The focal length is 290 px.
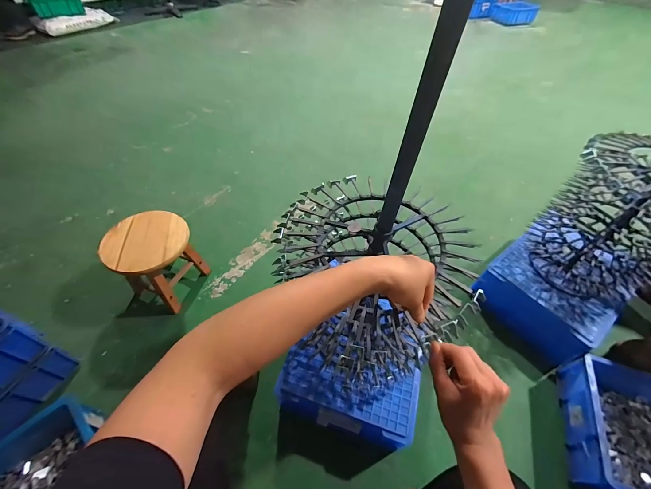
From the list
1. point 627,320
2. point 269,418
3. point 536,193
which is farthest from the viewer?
point 536,193

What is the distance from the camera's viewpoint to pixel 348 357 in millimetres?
734

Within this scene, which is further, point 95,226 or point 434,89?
point 95,226

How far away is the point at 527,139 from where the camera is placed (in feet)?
5.232

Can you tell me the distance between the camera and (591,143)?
2.389 feet

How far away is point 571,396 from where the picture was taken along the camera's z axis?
0.796 m

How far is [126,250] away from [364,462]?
2.908ft

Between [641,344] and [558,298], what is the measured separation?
0.319m

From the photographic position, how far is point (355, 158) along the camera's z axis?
1757mm

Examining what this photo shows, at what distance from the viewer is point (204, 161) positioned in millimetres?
1425

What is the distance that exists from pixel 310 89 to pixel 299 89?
2.52 inches

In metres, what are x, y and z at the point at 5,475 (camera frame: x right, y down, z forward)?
(-0.590, 0.425, 0.537)

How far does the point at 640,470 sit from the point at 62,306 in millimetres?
1727

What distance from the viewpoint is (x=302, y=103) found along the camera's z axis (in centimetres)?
171.0

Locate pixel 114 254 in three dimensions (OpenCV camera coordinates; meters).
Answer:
(-0.618, 0.027, 0.851)

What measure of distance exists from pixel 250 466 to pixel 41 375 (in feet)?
2.004

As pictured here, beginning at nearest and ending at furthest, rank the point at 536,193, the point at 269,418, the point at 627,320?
1. the point at 269,418
2. the point at 627,320
3. the point at 536,193

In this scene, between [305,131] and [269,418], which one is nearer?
[269,418]

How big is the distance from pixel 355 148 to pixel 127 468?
1.678 meters

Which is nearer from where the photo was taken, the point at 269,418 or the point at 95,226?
the point at 269,418

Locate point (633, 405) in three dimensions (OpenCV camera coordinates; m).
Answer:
(0.849, 0.443, 0.804)

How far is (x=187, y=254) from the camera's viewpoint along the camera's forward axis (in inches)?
38.29

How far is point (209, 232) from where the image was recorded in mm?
1343
